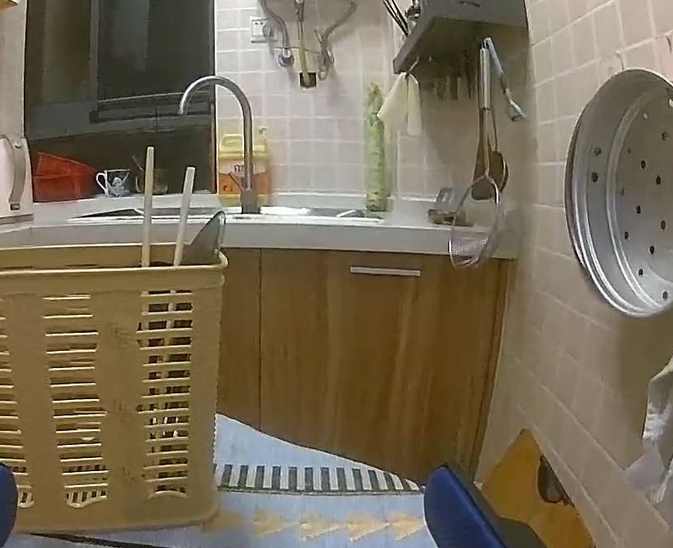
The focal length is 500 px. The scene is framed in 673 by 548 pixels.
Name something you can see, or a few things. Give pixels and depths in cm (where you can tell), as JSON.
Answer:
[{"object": "dark spoon-like utensil", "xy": [206, 237]}, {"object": "perforated metal steamer tray", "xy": [643, 193], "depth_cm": 54.3}, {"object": "faucet", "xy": [248, 157], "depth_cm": 137.6}]

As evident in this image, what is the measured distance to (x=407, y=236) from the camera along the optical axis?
39.40 inches

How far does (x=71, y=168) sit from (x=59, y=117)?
0.224 m

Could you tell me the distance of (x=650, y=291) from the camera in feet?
1.689

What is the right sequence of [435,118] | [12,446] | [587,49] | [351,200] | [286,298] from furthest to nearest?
[351,200] → [435,118] → [286,298] → [587,49] → [12,446]

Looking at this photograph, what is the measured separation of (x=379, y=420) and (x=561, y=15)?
88.8cm

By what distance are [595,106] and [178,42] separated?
1394mm

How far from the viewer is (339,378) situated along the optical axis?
105.5cm

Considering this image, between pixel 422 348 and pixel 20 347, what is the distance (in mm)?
925

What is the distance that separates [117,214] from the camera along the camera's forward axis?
1337mm

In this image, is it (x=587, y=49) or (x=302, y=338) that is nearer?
(x=587, y=49)

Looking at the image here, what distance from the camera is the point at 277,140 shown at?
1531mm

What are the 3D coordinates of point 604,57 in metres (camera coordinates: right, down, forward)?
(0.399, -0.312, 0.602)

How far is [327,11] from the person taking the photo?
1432mm

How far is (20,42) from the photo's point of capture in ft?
4.602

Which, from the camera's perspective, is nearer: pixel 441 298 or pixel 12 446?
pixel 12 446

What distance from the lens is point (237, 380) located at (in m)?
1.046

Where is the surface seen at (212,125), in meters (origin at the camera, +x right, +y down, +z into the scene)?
(-0.376, -0.480, 1.530)
